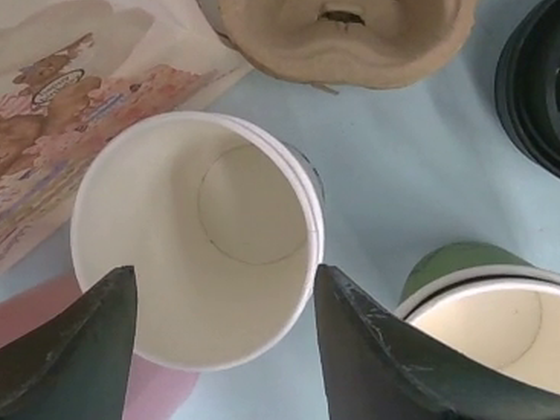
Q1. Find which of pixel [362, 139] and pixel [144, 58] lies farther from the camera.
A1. pixel [362, 139]

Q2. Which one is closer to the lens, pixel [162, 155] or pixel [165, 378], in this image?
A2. pixel [162, 155]

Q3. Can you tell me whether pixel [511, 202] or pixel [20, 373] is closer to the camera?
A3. pixel [20, 373]

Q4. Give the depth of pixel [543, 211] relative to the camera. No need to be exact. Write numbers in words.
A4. thirty centimetres

